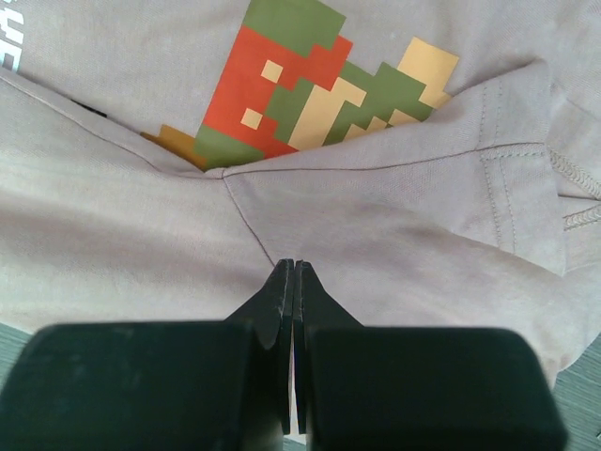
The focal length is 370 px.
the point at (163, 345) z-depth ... 3.4 centimeters.
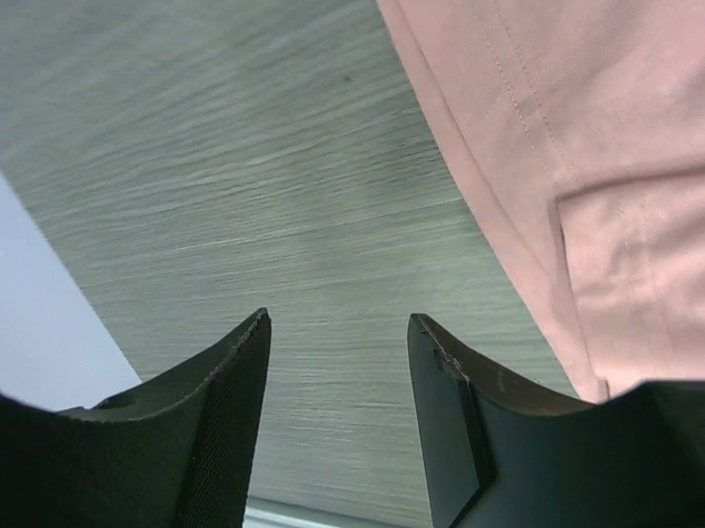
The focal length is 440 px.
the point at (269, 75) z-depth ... 17.5 centimeters.
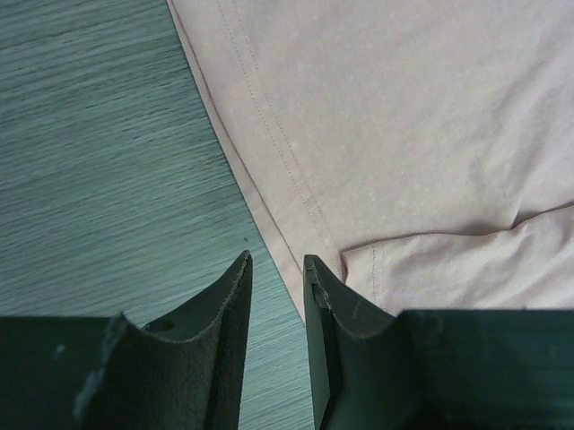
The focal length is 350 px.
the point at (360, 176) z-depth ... 20.4 centimeters.
